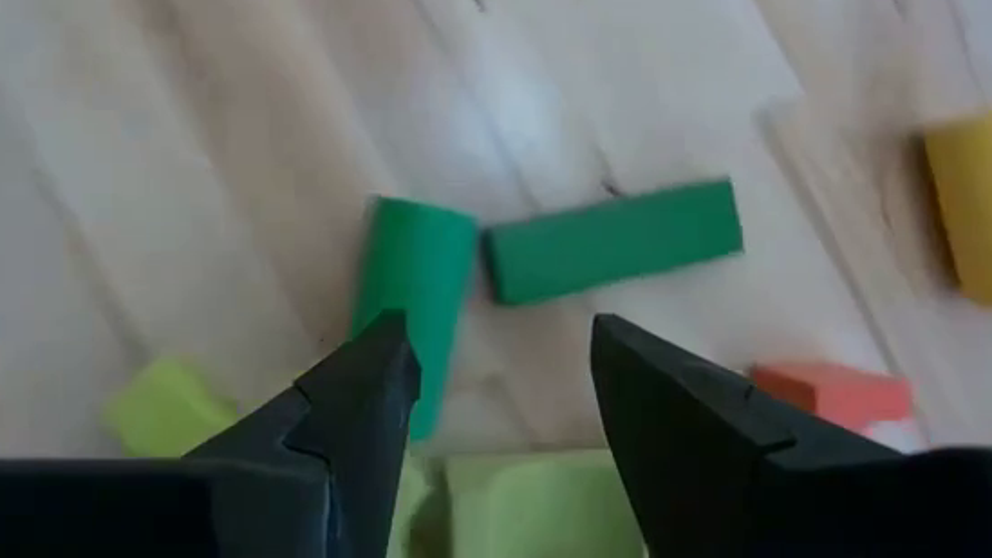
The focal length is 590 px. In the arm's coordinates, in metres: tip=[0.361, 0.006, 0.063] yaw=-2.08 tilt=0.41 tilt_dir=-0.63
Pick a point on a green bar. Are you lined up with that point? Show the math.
Green bar: pixel (570, 251)
Going straight down, the gripper lands at: (475, 305)
Gap right in the picture ~ 0.027 m
Gap up in the picture ~ 0.016 m
Picture right, in the arm's axes = (cos(yaw), sin(yaw)) = (cos(-2.08), sin(-2.08)) = (-0.487, -0.873)
Picture up, in the arm's axes = (-sin(yaw), cos(yaw)) = (0.873, -0.487)
Move = gap right * picture right + gap up * picture up = 0.027 * (-0.487, -0.873) + 0.016 * (0.873, -0.487) = (0.001, -0.031) m
New position = tip + move = (0.361, 0.006) + (0.001, -0.031) = (0.362, -0.025) m
Distance to move = sqrt(0.001**2 + (-0.031)**2) = 0.031 m
Lined up (within 0.02 m)? 0.031 >= 0.02, so no
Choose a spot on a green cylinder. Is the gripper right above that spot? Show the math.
Green cylinder: pixel (421, 241)
Going straight down, the gripper lands at: (475, 305)
Gap right in the picture ~ -0.016 m
Gap up in the picture ~ 0.019 m
Picture right, in the arm's axes = (cos(yaw), sin(yaw)) = (cos(-2.08), sin(-2.08)) = (-0.487, -0.873)
Picture up, in the arm's axes = (-sin(yaw), cos(yaw)) = (0.873, -0.487)
Move = gap right * picture right + gap up * picture up = -0.016 * (-0.487, -0.873) + 0.019 * (0.873, -0.487) = (0.024, 0.005) m
New position = tip + move = (0.361, 0.006) + (0.024, 0.005) = (0.385, 0.011) m
Distance to move = sqrt(0.024**2 + 0.005**2) = 0.025 m
Lined up (within 0.02 m)? 0.025 >= 0.02, so no
